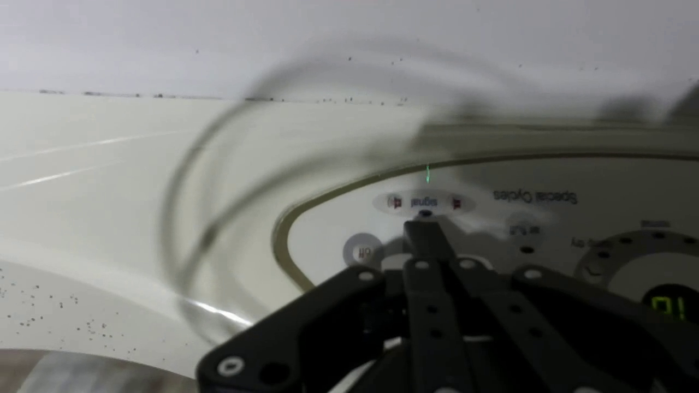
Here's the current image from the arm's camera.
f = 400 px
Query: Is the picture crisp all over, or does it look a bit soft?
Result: A bit soft and blurry
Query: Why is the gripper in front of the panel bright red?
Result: The gripper isn't red; it is black.
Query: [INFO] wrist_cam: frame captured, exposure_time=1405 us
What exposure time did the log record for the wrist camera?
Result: 1405 us
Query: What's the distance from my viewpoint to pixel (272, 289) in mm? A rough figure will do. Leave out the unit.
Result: 171
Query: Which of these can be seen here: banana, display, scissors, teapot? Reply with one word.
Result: Display
